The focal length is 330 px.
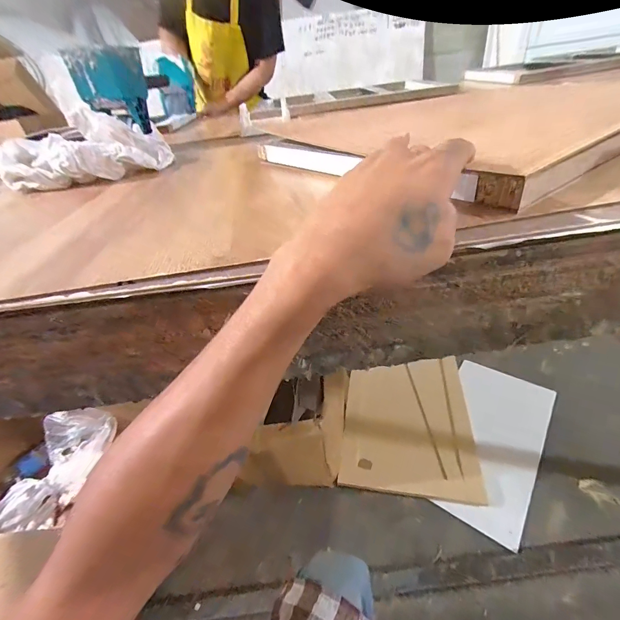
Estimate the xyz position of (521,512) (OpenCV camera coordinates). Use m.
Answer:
(0.522, 0.500, 0.811)

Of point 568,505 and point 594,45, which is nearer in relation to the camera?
point 568,505

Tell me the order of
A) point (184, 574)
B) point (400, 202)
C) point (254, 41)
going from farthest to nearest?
1. point (254, 41)
2. point (184, 574)
3. point (400, 202)

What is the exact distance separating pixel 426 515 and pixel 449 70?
2461 millimetres

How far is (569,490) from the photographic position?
2.827 ft

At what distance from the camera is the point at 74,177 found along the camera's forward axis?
0.46 m

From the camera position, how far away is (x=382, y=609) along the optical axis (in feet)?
2.27

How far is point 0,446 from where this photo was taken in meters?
0.93

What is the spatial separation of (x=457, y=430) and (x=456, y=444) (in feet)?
0.15

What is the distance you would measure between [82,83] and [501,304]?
765mm

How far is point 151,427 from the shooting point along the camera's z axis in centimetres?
19.1

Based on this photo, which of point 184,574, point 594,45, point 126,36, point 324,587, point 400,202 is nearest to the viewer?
point 400,202

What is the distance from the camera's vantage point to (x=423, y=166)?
0.594 feet

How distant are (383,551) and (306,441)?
0.34 meters

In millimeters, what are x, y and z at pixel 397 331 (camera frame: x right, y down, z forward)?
(66, 16, 249)

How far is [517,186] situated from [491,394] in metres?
1.45

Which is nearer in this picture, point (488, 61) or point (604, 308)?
point (604, 308)

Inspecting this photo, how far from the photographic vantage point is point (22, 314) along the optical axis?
0.710 ft

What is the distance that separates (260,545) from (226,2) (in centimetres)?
156.4

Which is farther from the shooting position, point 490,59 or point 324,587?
point 490,59

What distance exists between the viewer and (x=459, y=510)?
0.82 m

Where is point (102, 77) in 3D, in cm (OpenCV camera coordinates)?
(-36.8, -41.3, 58.2)

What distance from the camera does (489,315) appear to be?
9.52 inches
